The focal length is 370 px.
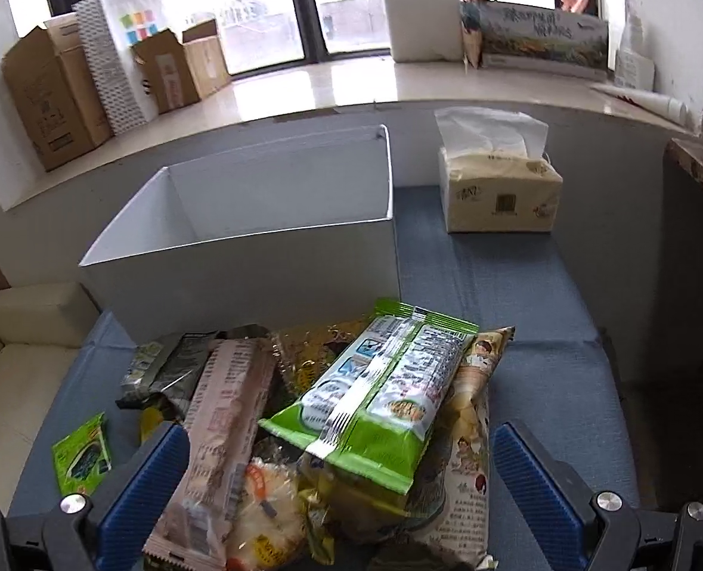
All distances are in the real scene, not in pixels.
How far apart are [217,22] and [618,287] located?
117.0 centimetres

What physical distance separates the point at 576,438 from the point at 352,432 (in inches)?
7.16

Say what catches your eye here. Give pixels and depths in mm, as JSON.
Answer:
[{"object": "pink long wrapper", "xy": [213, 450], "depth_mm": 194}, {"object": "green-and-white packet", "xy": [374, 402], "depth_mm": 176}, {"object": "beige printed bag", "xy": [458, 456], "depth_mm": 183}]

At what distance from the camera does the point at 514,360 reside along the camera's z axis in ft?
0.915

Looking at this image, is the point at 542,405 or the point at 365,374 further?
the point at 542,405

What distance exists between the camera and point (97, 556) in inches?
1.84

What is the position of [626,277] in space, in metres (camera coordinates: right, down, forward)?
(0.530, -0.030, 0.564)

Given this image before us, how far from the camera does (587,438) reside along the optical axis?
0.216 meters

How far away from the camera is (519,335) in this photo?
0.975ft

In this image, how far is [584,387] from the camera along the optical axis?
0.812 feet

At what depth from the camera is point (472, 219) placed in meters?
0.399

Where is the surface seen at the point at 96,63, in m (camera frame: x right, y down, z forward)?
(-0.595, -0.555, 0.600)

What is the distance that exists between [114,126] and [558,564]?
103.4 cm

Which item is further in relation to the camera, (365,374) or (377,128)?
(377,128)

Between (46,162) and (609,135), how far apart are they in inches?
48.98

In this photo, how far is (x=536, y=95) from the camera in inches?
17.54

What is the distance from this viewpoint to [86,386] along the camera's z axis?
0.318 metres
